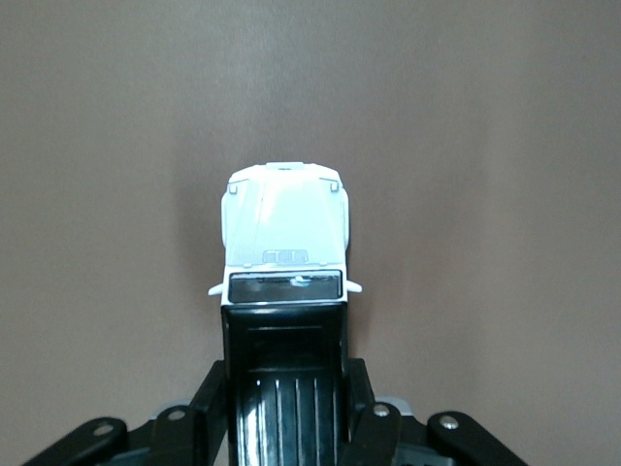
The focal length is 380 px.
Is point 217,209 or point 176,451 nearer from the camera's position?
point 176,451

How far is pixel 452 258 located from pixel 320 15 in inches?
5.00

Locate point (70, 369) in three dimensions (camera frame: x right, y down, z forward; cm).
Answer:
(-11.3, 6.1, 17.3)

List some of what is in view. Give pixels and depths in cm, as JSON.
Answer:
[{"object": "white hood", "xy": [285, 225], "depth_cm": 13.8}]

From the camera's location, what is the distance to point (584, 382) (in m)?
0.18

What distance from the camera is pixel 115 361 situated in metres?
0.17

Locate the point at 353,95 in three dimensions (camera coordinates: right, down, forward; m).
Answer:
(0.018, -0.064, 0.171)

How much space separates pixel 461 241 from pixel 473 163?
1.45 inches

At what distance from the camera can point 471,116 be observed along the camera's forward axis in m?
0.17

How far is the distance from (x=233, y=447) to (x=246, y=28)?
168 mm

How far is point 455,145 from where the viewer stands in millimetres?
174

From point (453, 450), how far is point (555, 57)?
17.7 centimetres

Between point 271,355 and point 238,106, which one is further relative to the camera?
point 238,106

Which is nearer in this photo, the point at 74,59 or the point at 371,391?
the point at 371,391

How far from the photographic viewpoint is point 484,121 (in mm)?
174

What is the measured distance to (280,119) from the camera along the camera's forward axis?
170mm

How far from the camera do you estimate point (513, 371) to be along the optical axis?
183mm

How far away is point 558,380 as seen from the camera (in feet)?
0.60
